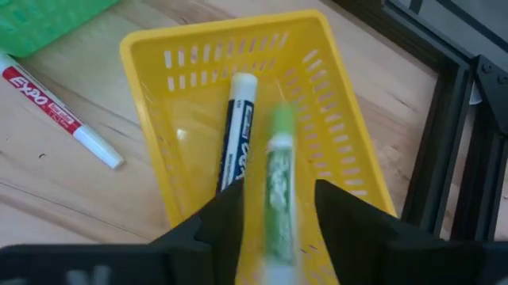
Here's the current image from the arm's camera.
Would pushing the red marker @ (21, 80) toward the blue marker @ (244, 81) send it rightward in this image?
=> Yes.
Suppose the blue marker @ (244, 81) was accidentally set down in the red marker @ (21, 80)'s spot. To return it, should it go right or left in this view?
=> Right.
